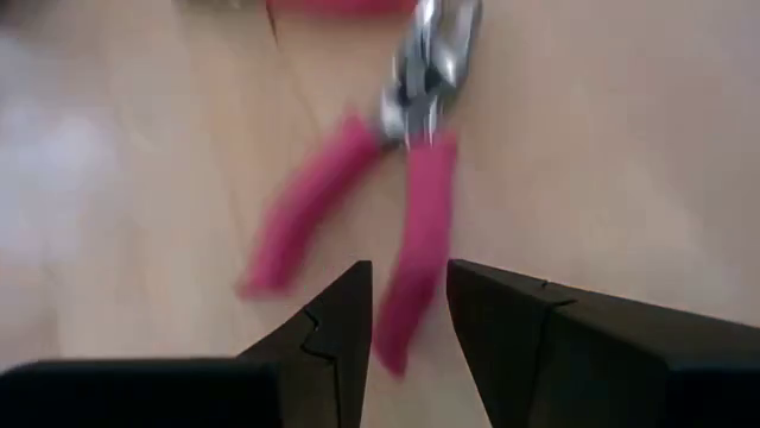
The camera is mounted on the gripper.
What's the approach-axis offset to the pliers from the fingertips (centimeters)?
6.1 centimeters

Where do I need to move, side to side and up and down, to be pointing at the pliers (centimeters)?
right: 0.9 centimeters / up: 5.8 centimeters

